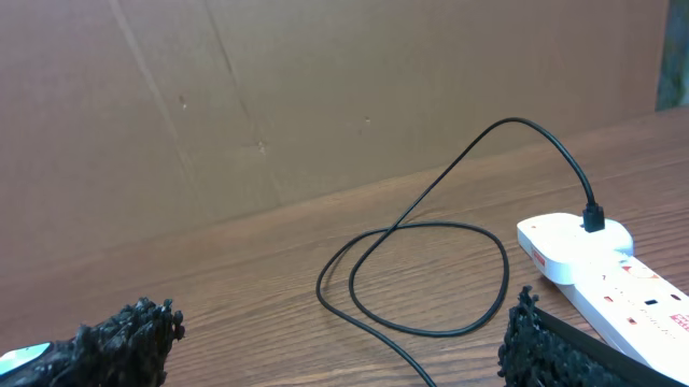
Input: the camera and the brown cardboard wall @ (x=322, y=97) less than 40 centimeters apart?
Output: No.
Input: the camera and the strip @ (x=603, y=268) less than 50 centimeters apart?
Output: Yes.
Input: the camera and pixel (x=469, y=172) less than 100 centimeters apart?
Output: Yes.
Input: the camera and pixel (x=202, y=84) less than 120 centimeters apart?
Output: Yes.
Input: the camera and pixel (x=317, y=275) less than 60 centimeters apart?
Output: Yes.
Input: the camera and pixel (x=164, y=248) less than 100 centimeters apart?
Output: Yes.
